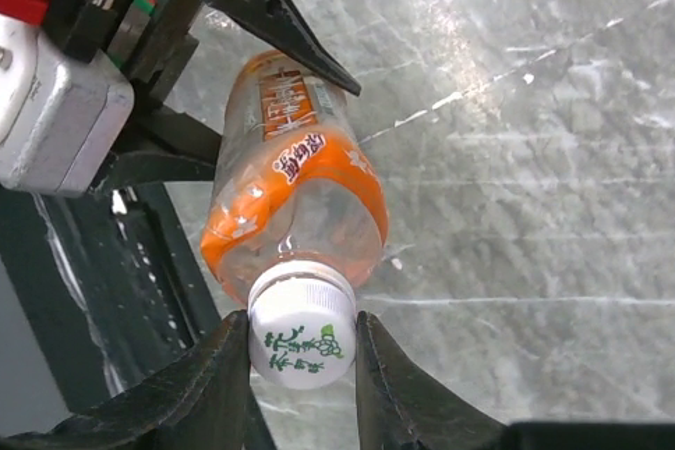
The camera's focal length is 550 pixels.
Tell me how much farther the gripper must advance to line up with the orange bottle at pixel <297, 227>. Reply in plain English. In the pointing direction, the distance still to close between the jaws and the orange bottle at pixel <297, 227> is 39 mm.
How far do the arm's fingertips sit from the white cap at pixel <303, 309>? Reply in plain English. The distance from the fingertips to the white cap at pixel <303, 309> is 11 mm.
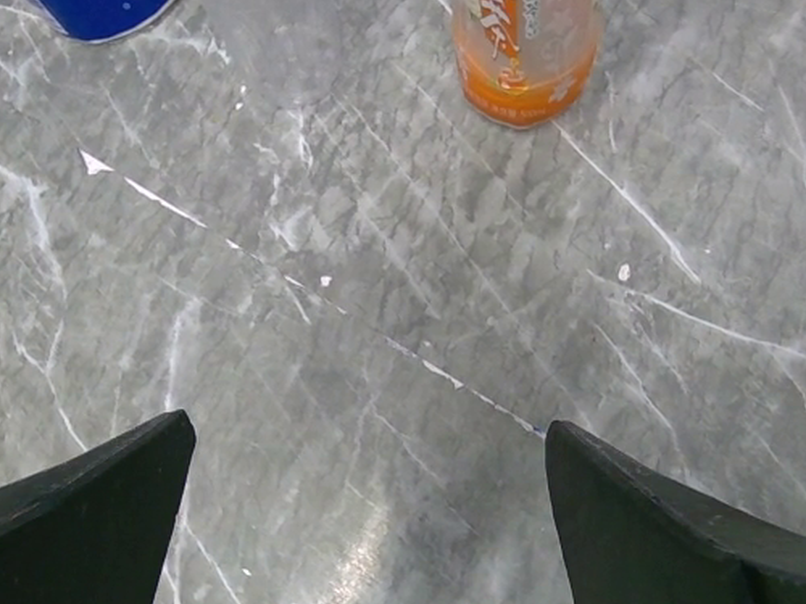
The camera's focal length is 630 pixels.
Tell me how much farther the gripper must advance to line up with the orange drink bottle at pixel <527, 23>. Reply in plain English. In the pointing direction, the distance still to close between the jaws and the orange drink bottle at pixel <527, 23> is 176 mm.
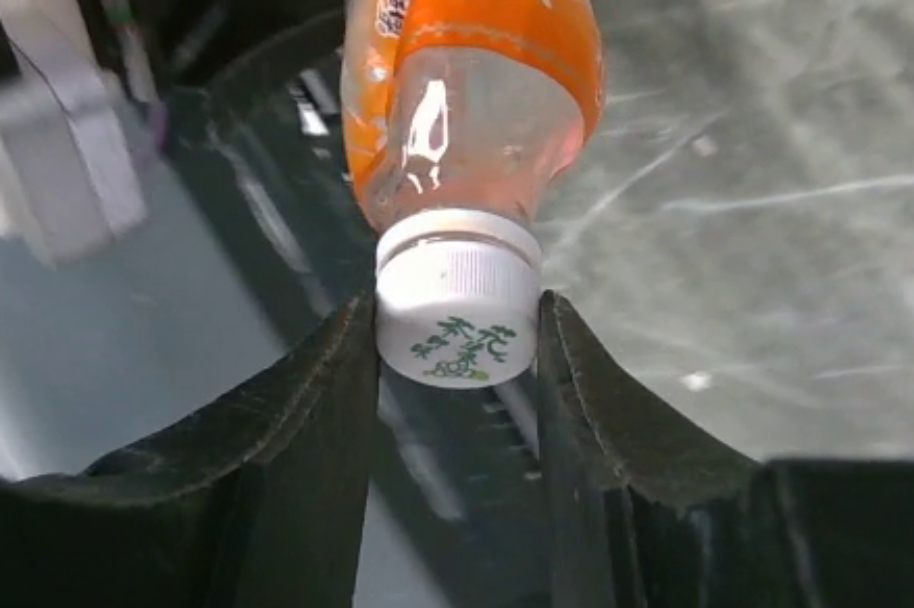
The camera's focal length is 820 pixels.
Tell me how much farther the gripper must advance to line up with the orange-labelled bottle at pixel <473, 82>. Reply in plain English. In the pointing direction, the distance still to close between the jaws and the orange-labelled bottle at pixel <473, 82> is 40 mm.
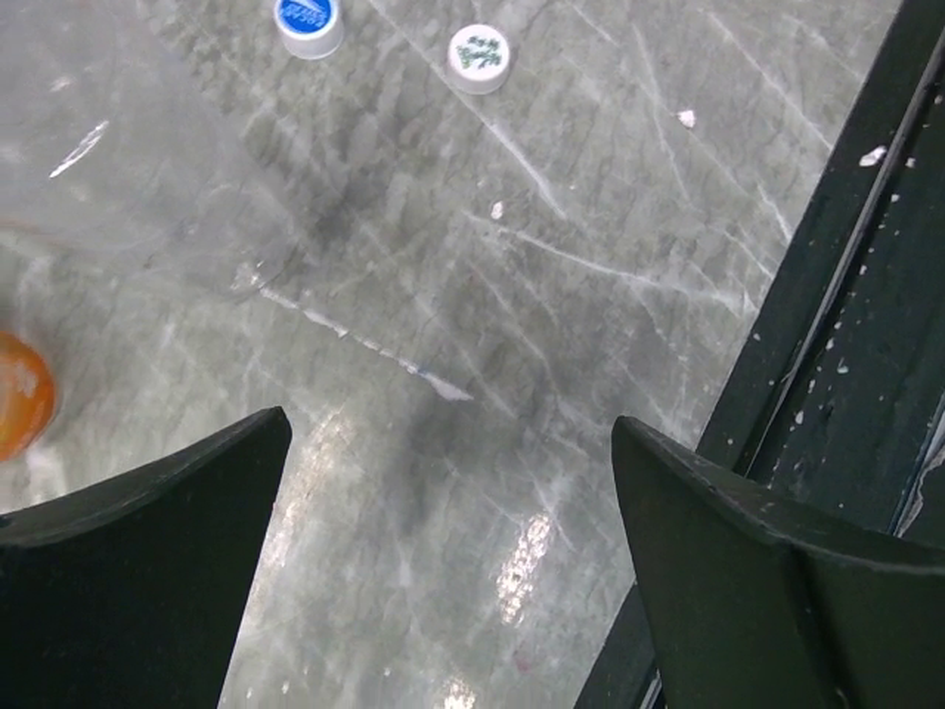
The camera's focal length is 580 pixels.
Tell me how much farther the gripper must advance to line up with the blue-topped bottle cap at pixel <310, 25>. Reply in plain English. In the pointing direction, the distance still to close between the jaws and the blue-topped bottle cap at pixel <310, 25> is 205 mm.
